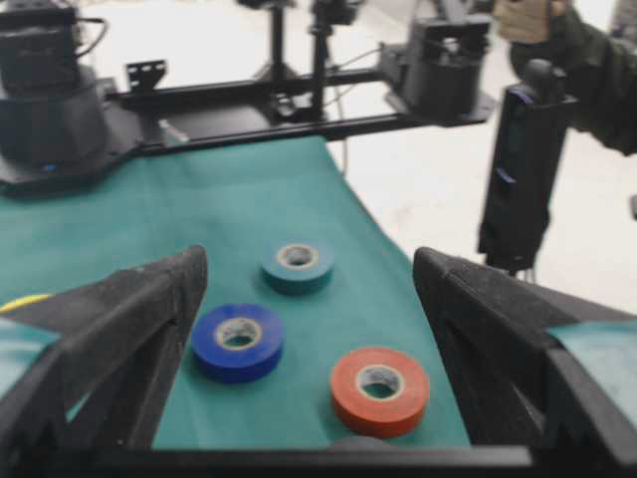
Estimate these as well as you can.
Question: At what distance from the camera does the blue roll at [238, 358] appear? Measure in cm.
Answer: Depth: 49.8 cm.

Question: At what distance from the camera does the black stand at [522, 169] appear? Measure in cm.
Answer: Depth: 40.1 cm.

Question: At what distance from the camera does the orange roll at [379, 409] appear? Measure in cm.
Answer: Depth: 46.2 cm.

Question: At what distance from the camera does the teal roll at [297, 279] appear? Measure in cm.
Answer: Depth: 58.5 cm.

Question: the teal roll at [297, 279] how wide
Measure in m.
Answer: Around 0.067 m across.

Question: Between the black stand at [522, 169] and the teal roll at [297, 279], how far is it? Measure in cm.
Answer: They're about 24.9 cm apart.

